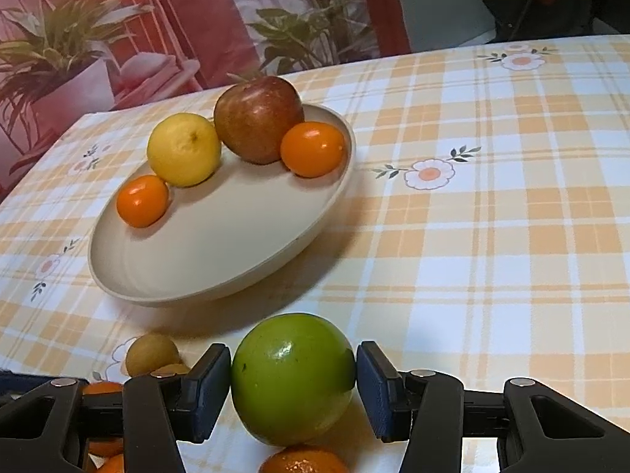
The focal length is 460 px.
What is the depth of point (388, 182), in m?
0.279
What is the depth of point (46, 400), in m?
0.079
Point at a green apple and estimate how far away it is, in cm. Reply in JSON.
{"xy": [293, 379], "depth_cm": 12.8}
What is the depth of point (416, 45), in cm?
132.3
